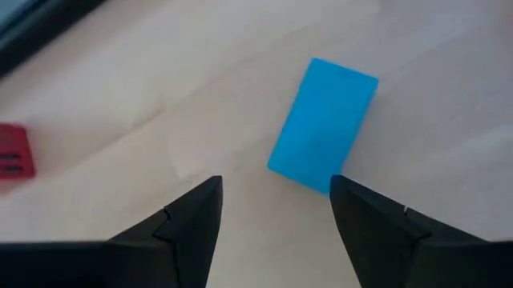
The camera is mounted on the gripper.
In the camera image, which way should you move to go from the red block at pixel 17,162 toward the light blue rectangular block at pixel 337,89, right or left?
right
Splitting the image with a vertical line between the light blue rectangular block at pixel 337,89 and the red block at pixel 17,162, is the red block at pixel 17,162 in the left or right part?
left
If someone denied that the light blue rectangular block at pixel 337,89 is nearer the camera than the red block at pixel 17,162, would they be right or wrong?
wrong
